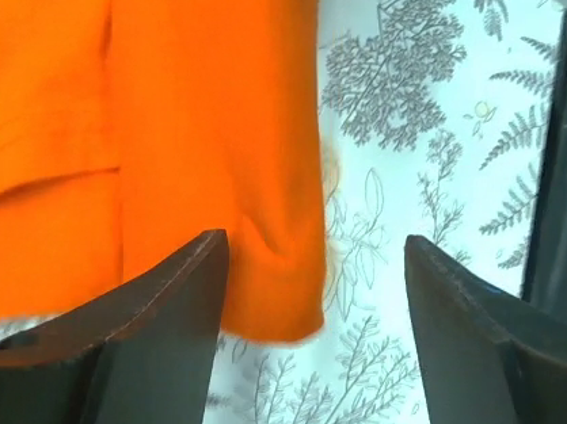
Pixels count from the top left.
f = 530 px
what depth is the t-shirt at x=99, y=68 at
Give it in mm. 184
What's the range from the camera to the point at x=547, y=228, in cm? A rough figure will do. 25
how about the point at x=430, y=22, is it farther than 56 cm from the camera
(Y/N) N.
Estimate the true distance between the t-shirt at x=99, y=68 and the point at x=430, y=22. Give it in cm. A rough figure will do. 14
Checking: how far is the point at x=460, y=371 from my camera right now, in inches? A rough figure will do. 4
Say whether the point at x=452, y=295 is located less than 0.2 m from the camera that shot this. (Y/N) Y.
